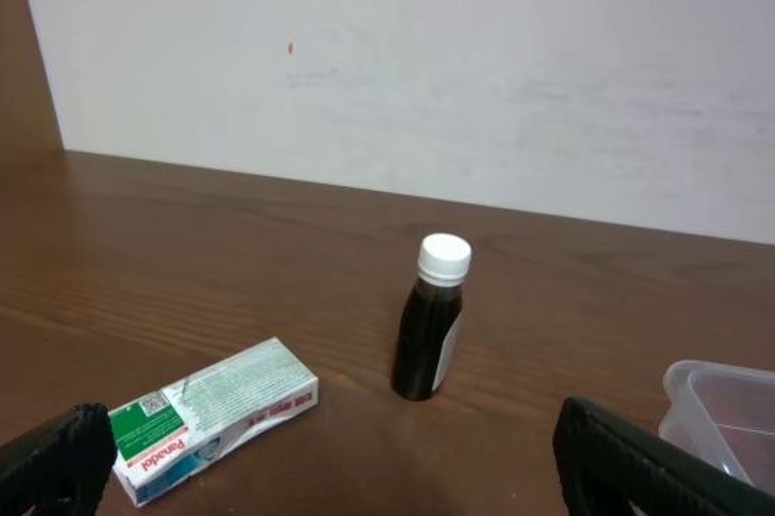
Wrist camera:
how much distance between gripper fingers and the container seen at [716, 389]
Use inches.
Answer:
8.7 inches
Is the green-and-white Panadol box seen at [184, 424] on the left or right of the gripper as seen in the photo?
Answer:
Left
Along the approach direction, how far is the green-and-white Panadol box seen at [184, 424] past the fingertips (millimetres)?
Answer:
118 millimetres
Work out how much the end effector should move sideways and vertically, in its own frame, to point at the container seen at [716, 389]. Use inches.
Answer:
Right 7.2 inches / down 3.0 inches
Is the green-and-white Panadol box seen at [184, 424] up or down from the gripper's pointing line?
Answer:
Down
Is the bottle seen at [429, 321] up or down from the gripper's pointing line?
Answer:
Down
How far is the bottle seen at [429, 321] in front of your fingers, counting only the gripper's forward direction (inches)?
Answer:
6.7 inches
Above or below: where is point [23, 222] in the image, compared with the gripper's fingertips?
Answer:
Above
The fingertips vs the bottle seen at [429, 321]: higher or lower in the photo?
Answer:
Lower
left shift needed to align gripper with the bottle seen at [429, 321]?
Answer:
No
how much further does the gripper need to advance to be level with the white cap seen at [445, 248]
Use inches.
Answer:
7.0 inches
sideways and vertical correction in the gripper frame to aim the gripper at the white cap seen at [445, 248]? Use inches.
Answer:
Right 2.8 inches / down 1.7 inches
